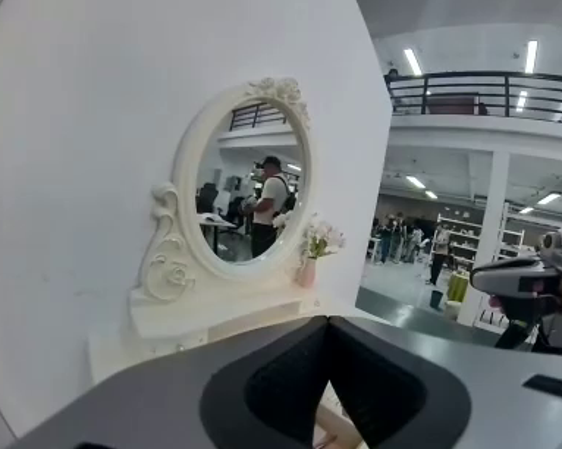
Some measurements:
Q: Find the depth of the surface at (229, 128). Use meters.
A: about 0.626 m
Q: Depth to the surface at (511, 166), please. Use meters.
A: about 2.184 m
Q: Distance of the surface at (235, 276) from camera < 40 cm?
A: no
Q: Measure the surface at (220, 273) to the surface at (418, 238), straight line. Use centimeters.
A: about 530.1 cm
